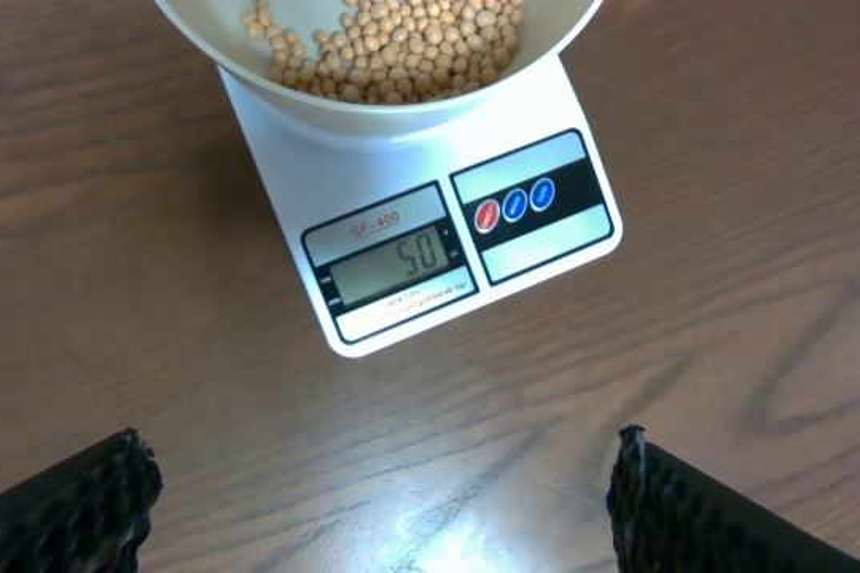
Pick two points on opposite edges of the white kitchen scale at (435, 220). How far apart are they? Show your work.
Real span ≈ 15.2 cm
Edge pixels: (279, 218), (576, 100)
Span in the image = √((576 - 279)² + (218 - 100)²) = 320 px
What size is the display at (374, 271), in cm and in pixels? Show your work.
Real span ≈ 5.1 cm
Edge pixels: (337, 286), (441, 246)
Span in the image = √((441 - 337)² + (286 - 246)²) = 111 px
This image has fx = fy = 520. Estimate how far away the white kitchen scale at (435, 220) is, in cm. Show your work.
Distance = focal length · real span / span in the image = 520 · 15.2 / 320 = 24.7 cm
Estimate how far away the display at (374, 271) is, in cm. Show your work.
Distance = focal length · real span / span in the image = 520 · 5.1 / 111 = 23.9 cm
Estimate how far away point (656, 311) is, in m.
0.266
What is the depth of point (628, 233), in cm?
26.8
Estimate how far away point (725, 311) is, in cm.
26.9
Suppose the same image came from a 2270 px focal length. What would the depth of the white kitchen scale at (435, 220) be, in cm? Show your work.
Distance = focal length · real span / span in the image = 2270 · 15.2 / 320 = 107.8 cm
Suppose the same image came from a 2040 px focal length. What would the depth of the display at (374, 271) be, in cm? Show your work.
Distance = focal length · real span / span in the image = 2040 · 5.1 / 111 = 93.7 cm
